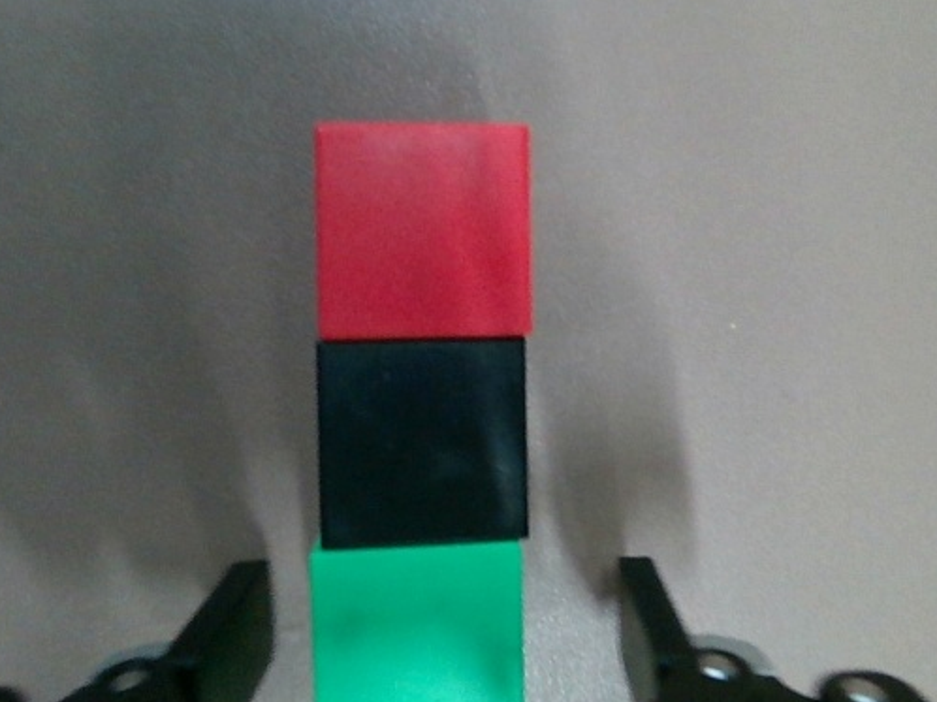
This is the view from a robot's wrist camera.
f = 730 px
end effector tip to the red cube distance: 8.8 centimeters
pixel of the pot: not in frame
